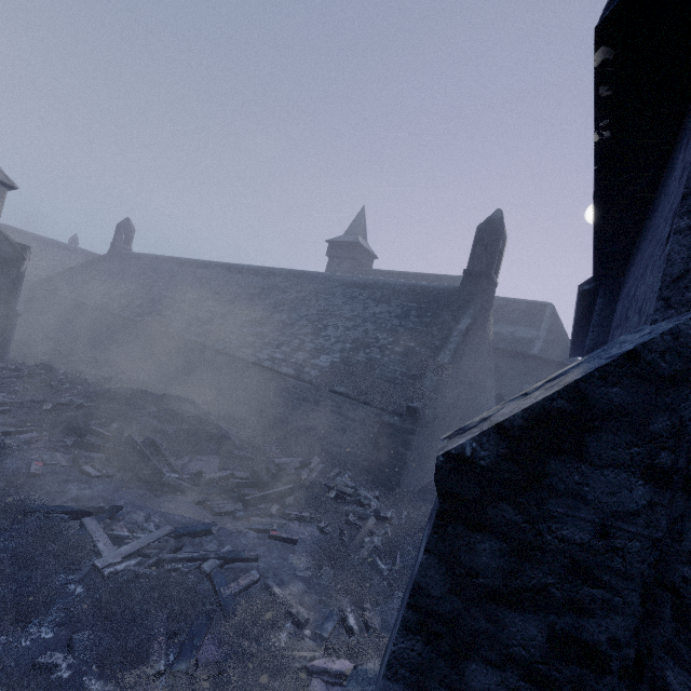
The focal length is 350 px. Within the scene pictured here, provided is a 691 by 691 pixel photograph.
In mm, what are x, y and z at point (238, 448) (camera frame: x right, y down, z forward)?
(-3515, 3374, 11305)

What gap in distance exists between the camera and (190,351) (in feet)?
63.4

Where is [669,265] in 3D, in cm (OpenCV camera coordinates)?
(205, -51, 219)

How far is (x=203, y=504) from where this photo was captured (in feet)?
27.1

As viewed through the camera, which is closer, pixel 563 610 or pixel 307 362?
pixel 563 610

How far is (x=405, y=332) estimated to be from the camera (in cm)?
1564

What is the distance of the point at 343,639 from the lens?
18.0 ft

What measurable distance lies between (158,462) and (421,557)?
9435 mm

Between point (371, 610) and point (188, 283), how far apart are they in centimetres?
2681

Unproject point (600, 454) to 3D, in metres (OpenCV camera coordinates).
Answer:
(1.36, 0.58, 1.84)

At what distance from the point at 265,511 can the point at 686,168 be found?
922 centimetres

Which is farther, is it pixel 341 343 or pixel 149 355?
pixel 149 355

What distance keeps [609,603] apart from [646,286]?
2452 mm

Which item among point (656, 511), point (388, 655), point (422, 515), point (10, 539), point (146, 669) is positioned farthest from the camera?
point (422, 515)

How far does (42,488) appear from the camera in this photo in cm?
732

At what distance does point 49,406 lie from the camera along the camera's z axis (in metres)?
10.5

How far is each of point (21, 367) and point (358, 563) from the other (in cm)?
1500

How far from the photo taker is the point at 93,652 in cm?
418

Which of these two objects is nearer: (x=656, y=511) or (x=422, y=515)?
(x=656, y=511)

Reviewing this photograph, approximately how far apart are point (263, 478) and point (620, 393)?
8.92 m

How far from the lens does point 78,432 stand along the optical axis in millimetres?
9820

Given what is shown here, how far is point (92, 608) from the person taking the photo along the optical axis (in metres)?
4.71

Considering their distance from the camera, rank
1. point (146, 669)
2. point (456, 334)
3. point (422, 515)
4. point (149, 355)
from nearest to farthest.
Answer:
point (146, 669) < point (422, 515) < point (456, 334) < point (149, 355)
